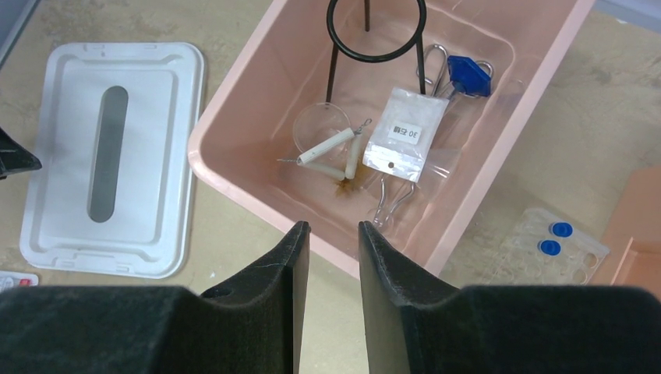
(1) Using the pink plastic tub located at column 513, row 33 as the anchor, say whether the small white packet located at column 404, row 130 is right or left of it in the image.
[A] right
[B] left
Solution: [B]
(2) On the screen, to get to the small white packet, which vertical direction does the pink plastic tub located at column 513, row 33 need to take?
[A] up
[B] down
Solution: [B]
(3) Would the fingertips undershoot the level of the small white packet were the gripper moved 7.7 cm forward along its axis?
[A] Yes
[B] No
Solution: [A]
